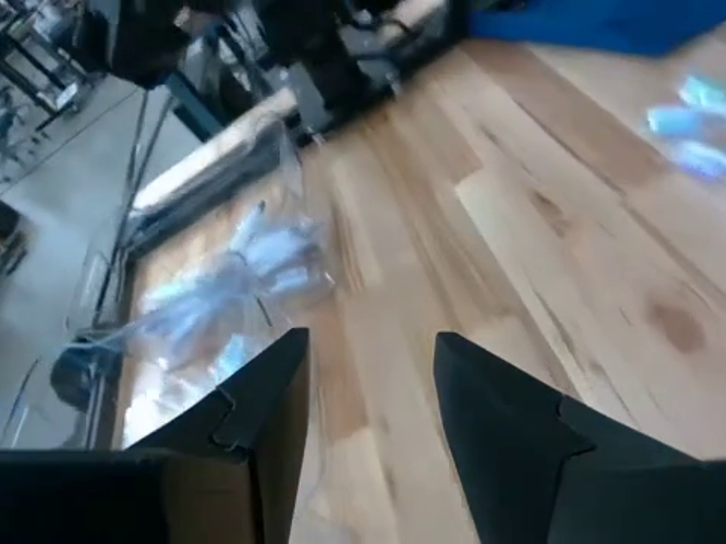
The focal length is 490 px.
(1) Which is nearest the camera out of the spot at pixel x=262, y=414 and the spot at pixel x=35, y=484?
Solution: the spot at pixel x=35, y=484
(2) how far the spot at pixel x=324, y=293 from the spot at pixel x=362, y=135
Solution: 217 mm
(3) Estimate depth: the spot at pixel x=142, y=218.
Solution: 682 mm
(4) Please determine whether the spot at pixel x=324, y=293 is closer to the camera than the spot at pixel x=378, y=133. Return a boolean.
Solution: true
(5) camera to the spot at pixel x=362, y=135 longer than camera to the spot at pixel x=572, y=156? Return a boolean.
Solution: true
(6) Give an estimate of the distance between the spot at pixel x=35, y=484 and the spot at pixel x=142, y=218.
Solution: 717 mm
(7) The spot at pixel x=572, y=156 is how far from the spot at pixel x=378, y=133?
Solution: 224 mm
